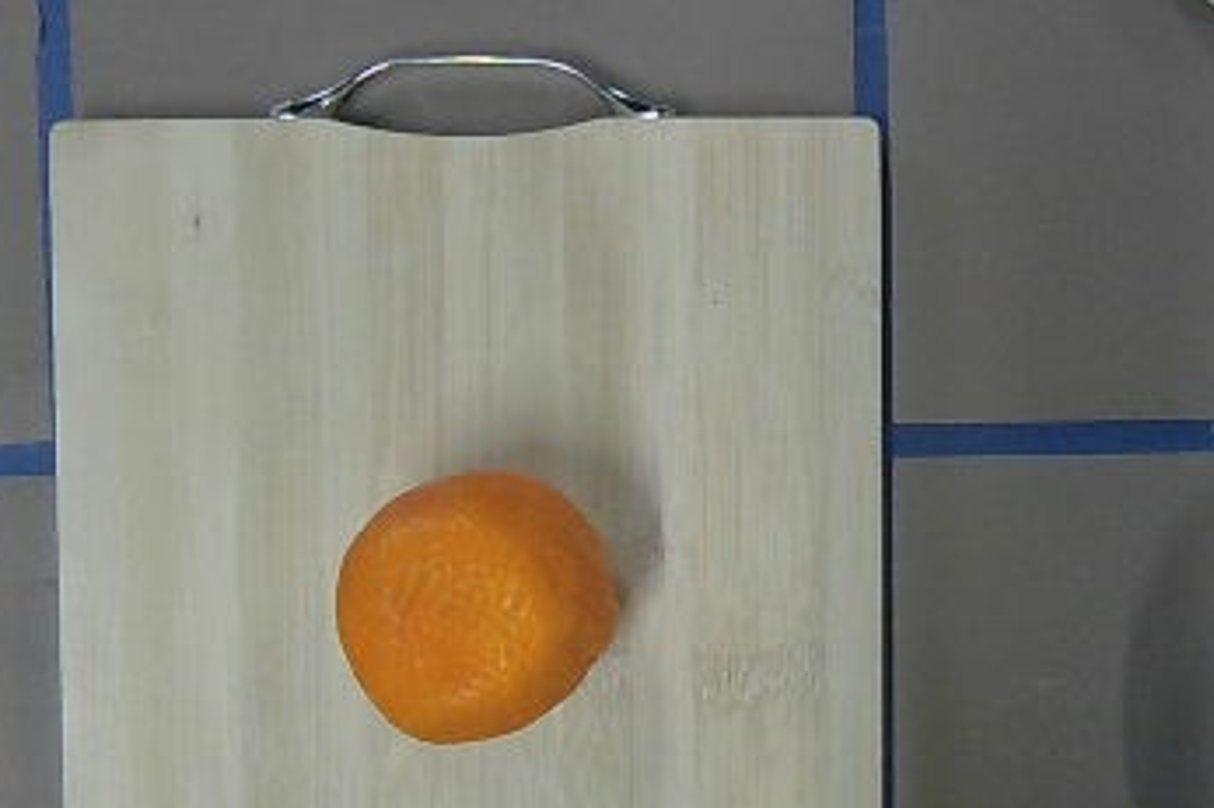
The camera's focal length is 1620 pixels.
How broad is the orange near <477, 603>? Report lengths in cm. 7
